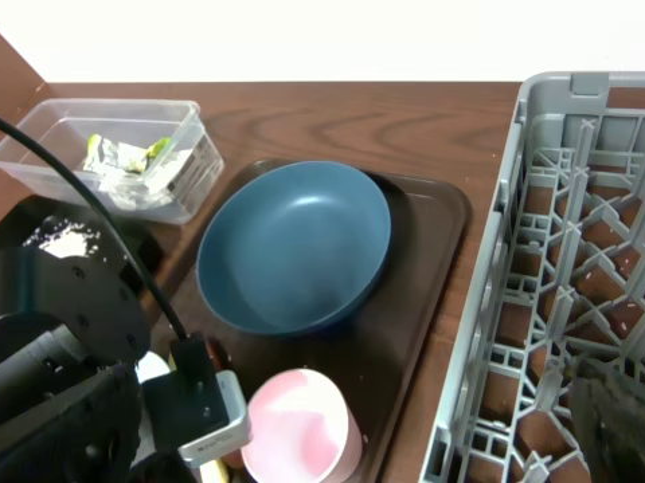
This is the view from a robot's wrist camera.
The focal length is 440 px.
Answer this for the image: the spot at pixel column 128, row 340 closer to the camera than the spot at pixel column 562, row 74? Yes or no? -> yes
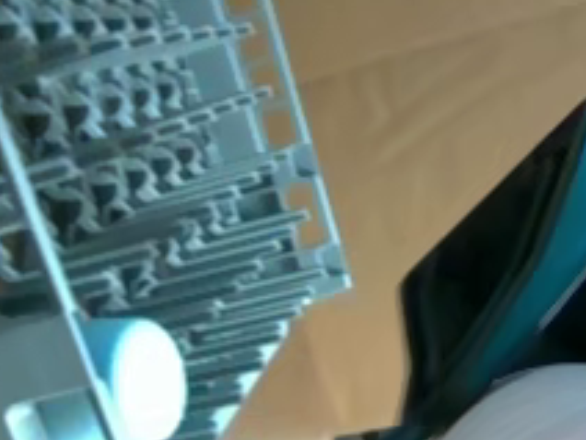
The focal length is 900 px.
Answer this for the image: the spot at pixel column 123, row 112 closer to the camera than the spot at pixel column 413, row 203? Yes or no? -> yes
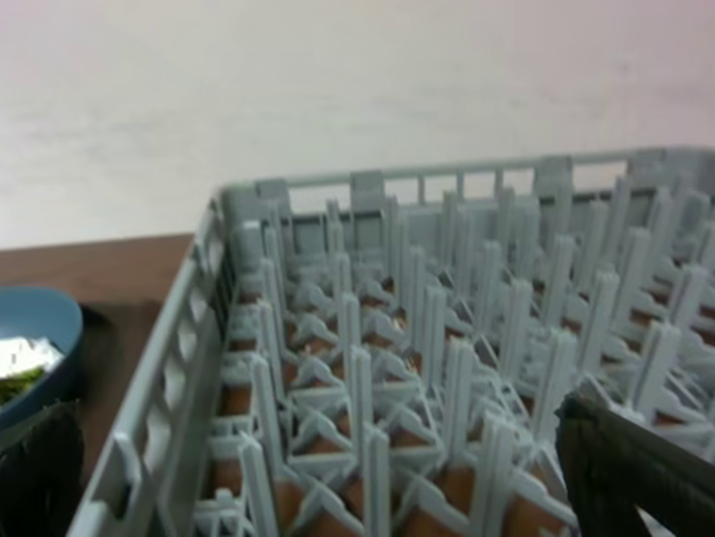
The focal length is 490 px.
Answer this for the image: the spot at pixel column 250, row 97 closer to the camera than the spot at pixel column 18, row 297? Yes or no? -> no
